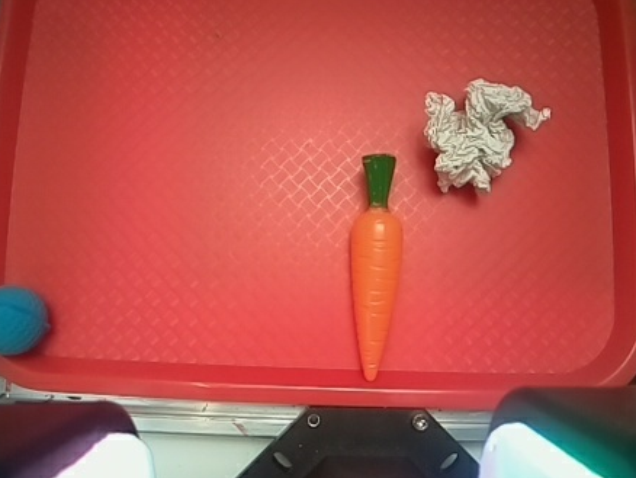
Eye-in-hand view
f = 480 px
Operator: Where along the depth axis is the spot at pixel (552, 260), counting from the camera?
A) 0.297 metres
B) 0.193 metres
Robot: A) 0.297 metres
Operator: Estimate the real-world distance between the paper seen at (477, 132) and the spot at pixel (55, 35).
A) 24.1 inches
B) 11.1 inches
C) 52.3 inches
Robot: B) 11.1 inches
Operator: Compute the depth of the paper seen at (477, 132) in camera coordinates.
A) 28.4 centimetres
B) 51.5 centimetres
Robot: A) 28.4 centimetres
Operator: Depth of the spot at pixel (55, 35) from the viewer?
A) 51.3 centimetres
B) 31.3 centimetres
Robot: B) 31.3 centimetres
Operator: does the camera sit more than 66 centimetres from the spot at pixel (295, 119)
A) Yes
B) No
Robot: B) No
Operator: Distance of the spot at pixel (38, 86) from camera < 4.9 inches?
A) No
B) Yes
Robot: A) No
